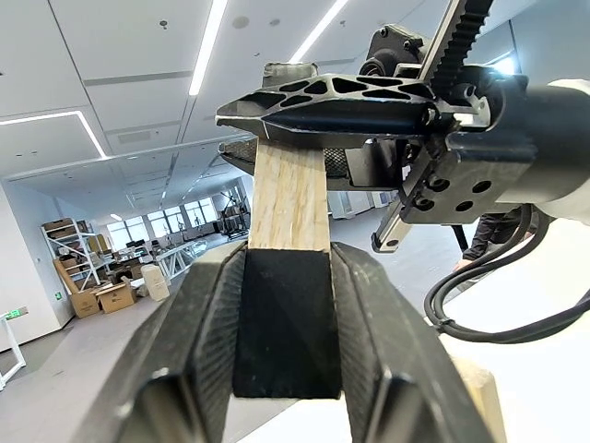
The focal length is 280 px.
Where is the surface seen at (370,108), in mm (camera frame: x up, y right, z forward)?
(47, 28, 104)

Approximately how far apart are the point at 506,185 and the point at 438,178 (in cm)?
3.9

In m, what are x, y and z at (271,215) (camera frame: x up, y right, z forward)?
(0.007, -0.008, 0.100)

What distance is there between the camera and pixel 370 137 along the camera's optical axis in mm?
109

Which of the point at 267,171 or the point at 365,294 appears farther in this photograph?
the point at 267,171

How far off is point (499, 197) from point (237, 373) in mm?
145

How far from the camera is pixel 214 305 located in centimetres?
6.1

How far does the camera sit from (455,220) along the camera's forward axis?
5.47 inches

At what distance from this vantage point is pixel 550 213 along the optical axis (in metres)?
0.158

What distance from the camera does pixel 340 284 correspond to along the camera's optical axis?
3.08 inches

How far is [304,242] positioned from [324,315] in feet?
0.082

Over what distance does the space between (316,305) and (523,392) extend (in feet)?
1.662

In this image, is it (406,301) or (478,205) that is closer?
(406,301)

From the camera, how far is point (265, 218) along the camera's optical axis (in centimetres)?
10.0

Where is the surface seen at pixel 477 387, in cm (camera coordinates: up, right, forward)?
(-7.8, 9.5, 14.5)

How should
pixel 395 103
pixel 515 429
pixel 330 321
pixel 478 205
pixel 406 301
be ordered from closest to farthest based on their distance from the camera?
pixel 406 301 → pixel 330 321 → pixel 395 103 → pixel 478 205 → pixel 515 429

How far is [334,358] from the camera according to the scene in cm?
7.9

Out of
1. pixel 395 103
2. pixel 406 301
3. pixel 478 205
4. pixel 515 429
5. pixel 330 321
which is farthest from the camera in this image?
pixel 515 429

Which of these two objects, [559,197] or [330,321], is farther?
[559,197]

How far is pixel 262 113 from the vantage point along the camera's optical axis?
0.107 m

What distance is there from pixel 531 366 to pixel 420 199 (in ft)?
1.672

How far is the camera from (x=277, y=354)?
7.9 centimetres

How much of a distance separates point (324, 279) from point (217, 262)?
0.034m
